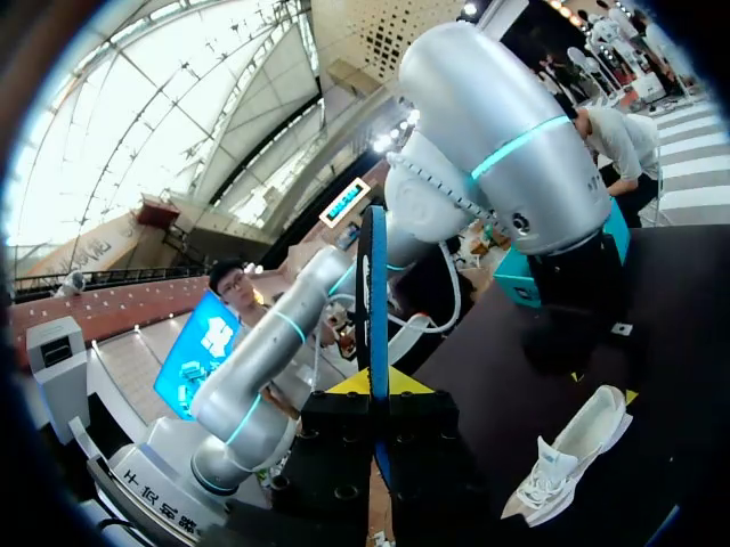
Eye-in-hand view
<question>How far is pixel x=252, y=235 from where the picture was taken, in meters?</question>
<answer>About 6.383 meters</answer>
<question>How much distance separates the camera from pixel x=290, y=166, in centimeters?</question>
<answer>About 607.9 centimeters</answer>
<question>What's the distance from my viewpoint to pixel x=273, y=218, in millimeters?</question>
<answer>About 6668 millimeters</answer>
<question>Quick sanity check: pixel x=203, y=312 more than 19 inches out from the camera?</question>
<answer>Yes</answer>
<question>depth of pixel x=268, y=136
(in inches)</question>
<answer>About 188.4 inches</answer>
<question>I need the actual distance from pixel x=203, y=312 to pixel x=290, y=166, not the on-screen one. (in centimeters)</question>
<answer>About 619.8 centimeters</answer>
